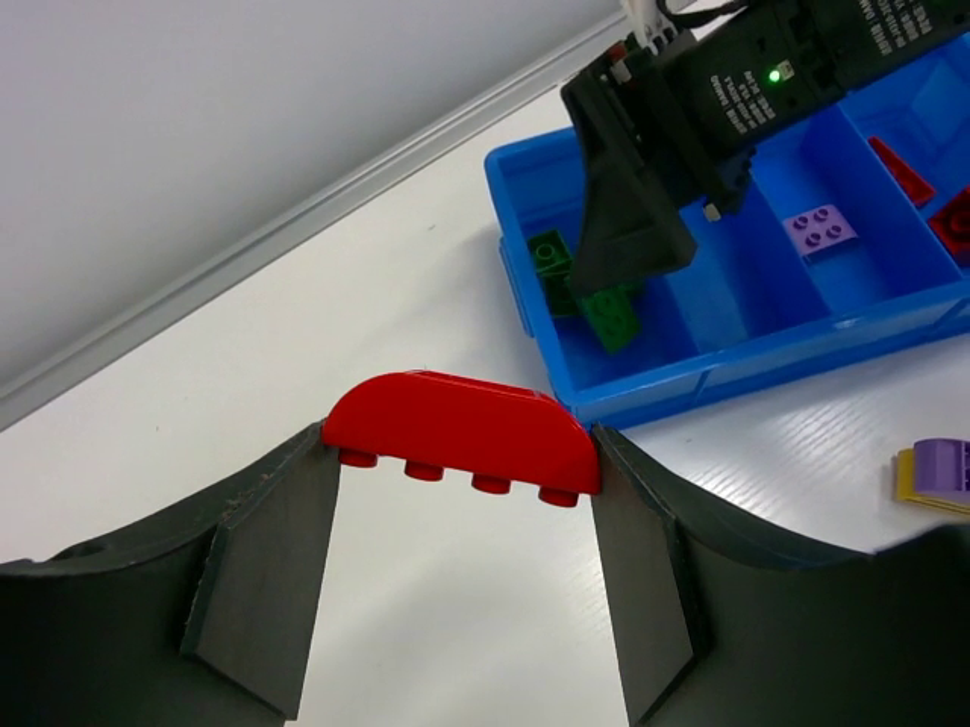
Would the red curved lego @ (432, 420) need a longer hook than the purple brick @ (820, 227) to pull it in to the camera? no
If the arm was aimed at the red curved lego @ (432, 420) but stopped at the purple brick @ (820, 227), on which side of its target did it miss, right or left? right
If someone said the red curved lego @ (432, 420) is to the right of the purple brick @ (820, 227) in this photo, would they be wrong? yes
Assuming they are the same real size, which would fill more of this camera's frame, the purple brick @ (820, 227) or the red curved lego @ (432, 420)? the red curved lego
